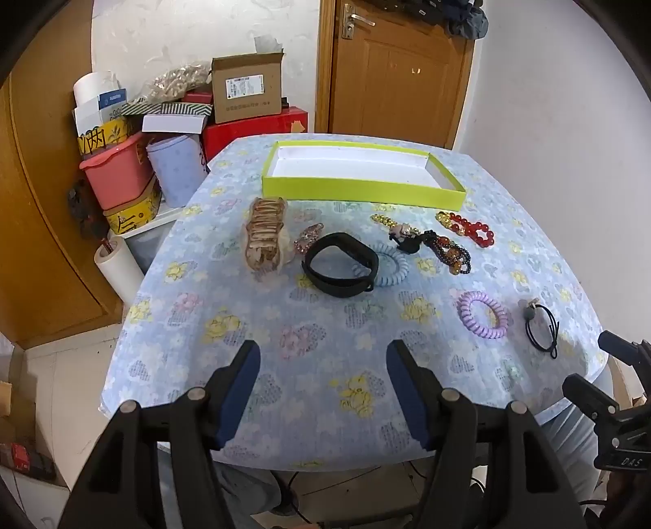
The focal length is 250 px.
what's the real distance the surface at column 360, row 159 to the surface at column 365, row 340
13 inches.
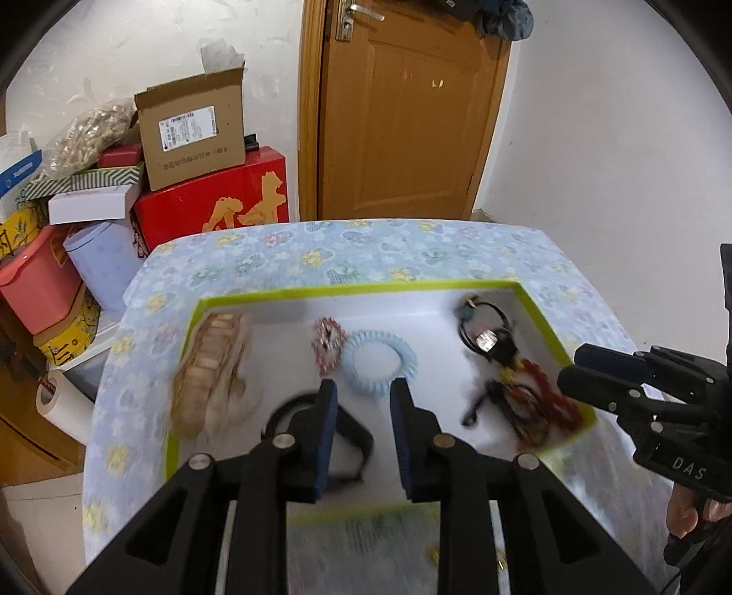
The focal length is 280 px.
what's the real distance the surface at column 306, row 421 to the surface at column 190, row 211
26 inches.
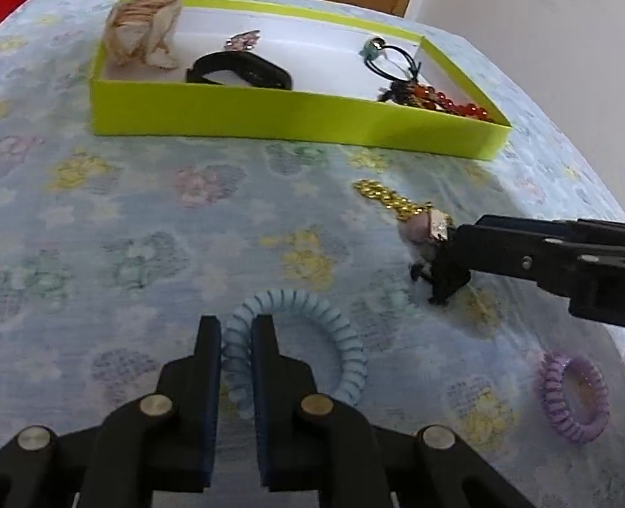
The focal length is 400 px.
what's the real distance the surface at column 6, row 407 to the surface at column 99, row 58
7 inches.
